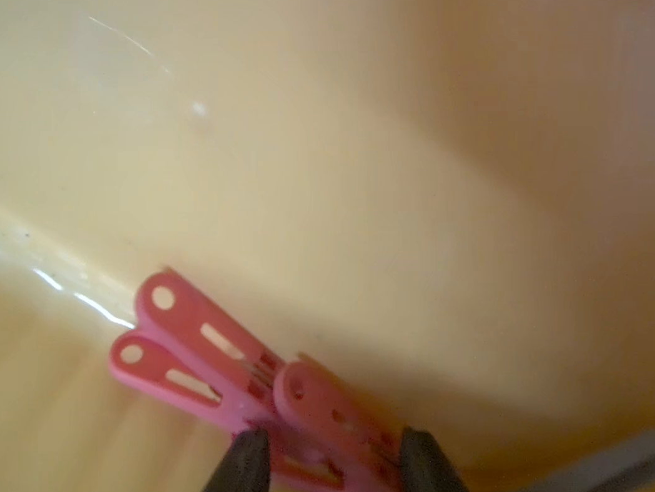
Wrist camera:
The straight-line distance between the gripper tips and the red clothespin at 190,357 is 39 millimeters.
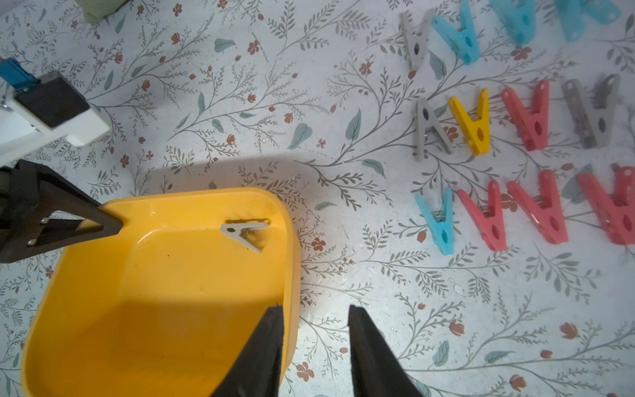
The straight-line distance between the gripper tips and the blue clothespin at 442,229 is 156 millimeters.
